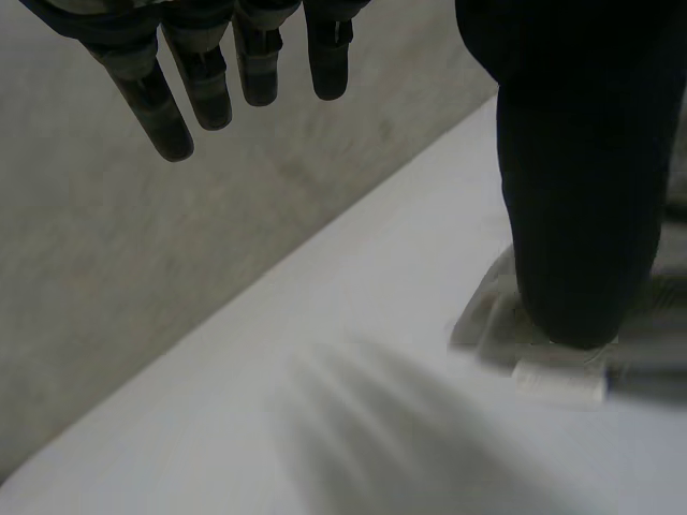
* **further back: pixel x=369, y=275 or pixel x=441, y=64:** pixel x=441, y=64
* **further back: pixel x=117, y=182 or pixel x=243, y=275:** pixel x=243, y=275
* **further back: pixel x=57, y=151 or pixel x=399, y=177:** pixel x=399, y=177
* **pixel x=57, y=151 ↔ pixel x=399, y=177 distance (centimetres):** 48.9
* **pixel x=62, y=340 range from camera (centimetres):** 56.7
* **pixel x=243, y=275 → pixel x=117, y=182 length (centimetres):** 21.7
